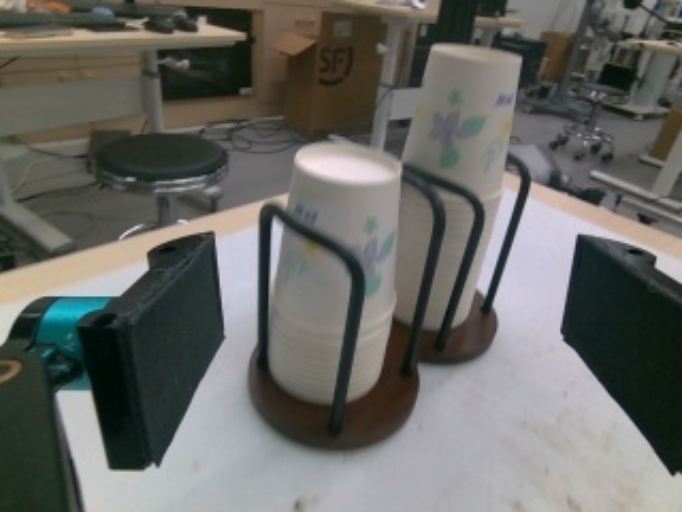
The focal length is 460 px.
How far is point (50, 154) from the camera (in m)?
2.075
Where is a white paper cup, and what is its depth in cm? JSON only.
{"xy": [457, 144], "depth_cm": 26.9}
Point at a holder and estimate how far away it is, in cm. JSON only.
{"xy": [339, 425], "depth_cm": 25.2}
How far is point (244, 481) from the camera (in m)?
0.235
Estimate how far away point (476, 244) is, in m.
0.274
